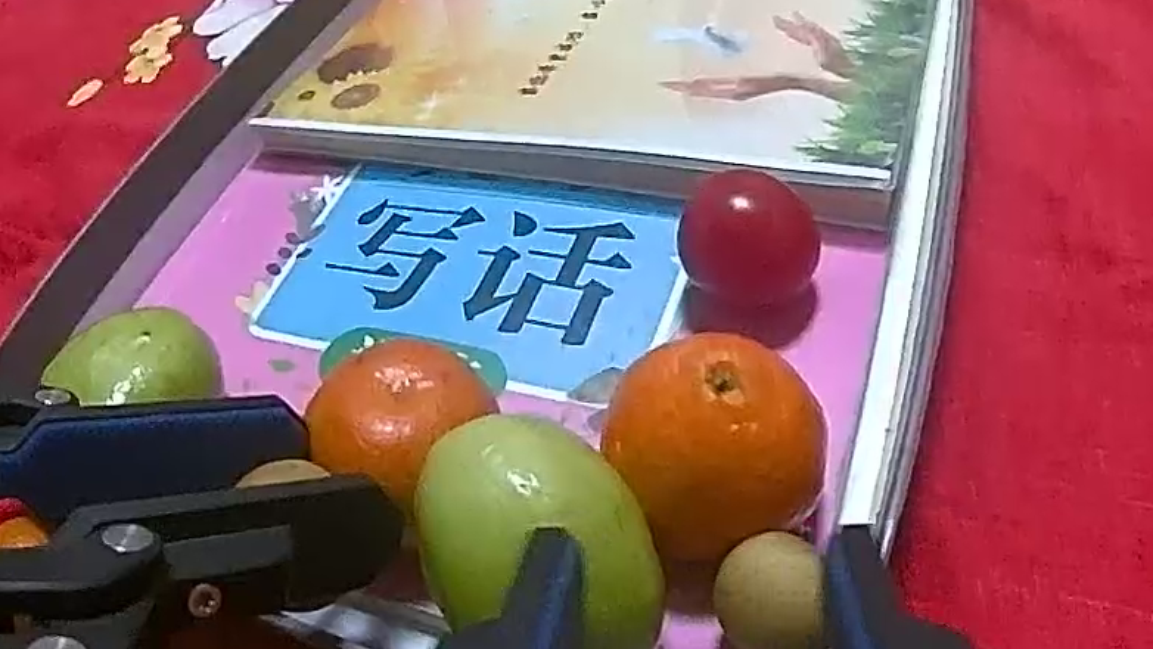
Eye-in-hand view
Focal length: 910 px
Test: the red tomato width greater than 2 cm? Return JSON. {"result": true}
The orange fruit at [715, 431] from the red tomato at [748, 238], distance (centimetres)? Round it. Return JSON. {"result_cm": 6}
